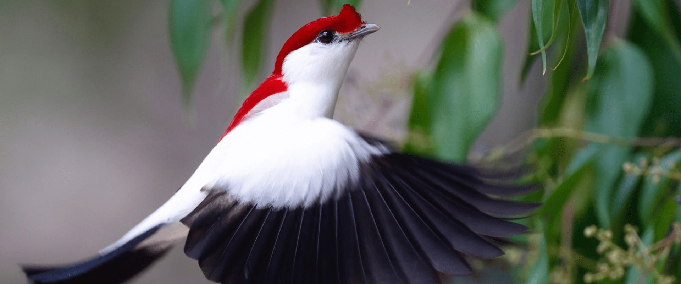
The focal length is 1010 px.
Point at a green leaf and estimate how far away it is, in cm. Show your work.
Pixel: (617, 113)
Edge pixels: (601, 223), (626, 42)
Apparent size = √((626 − 601)² + (223 − 42)²) = 183 px
Real size ≈ 7.0 cm
Distance = focal length × real size / apparent size = 1010 × 7.0 / 183 = 38.6 cm
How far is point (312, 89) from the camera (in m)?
0.318
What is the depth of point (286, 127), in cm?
30.4
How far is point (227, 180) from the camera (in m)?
0.299
